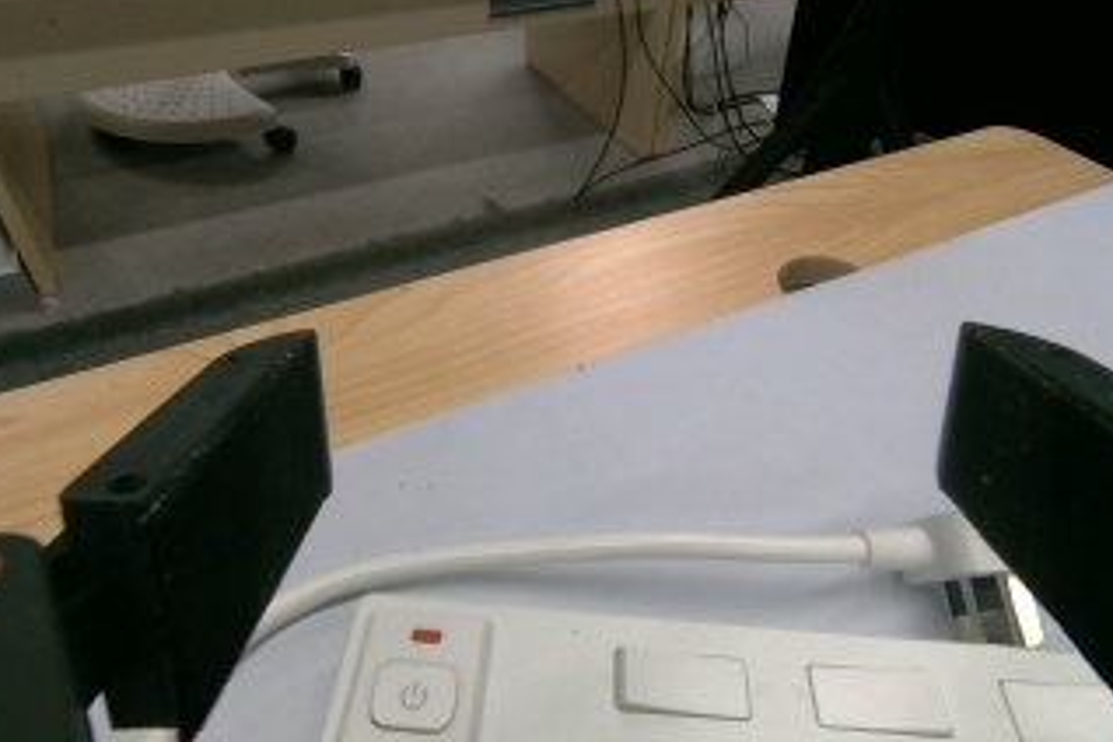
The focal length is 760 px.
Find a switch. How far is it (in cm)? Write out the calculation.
Location: (414, 701)
Endpoints: (374, 692), (457, 700)
Size in pixels = √((457 − 374)² + (700 − 692)²) = 83 px
Actual size ≈ 1.8 cm
Depth = focal length × actual size / size in pixels = 760 × 1.8 / 83 = 16.5 cm
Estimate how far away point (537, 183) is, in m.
1.606
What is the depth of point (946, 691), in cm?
17.0
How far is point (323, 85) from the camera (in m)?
1.915
